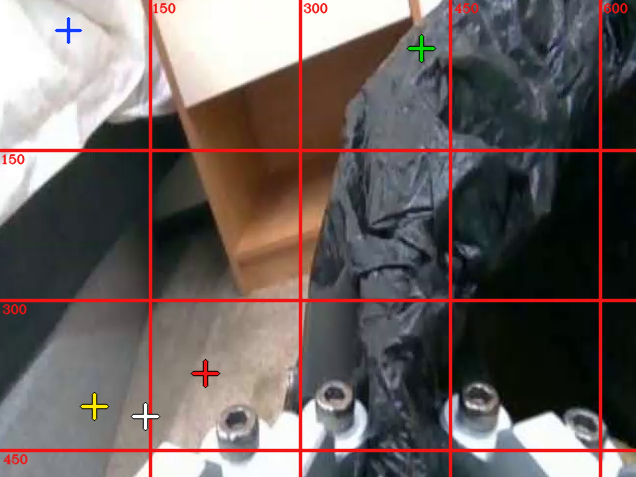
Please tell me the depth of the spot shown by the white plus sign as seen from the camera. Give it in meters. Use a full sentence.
The distance between the lens and the spot shown by the white plus sign is 0.709 m.
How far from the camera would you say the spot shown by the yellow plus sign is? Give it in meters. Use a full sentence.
The camera is separated from the spot shown by the yellow plus sign by 0.641 m.
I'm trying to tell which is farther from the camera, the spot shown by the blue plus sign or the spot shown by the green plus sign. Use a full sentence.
For the spot shown by the blue plus sign versus the spot shown by the green plus sign, the deeper object is the spot shown by the blue plus sign.
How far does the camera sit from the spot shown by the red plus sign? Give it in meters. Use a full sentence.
From the look of it, the spot shown by the red plus sign is 0.737 m from the camera.
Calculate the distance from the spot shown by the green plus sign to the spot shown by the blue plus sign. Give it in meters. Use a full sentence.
The direct distance between the spot shown by the green plus sign and the spot shown by the blue plus sign works out to 0.541 m.
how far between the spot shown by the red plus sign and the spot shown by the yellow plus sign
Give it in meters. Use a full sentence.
The vector from the spot shown by the red plus sign to the spot shown by the yellow plus sign has a length of 0.158 m.
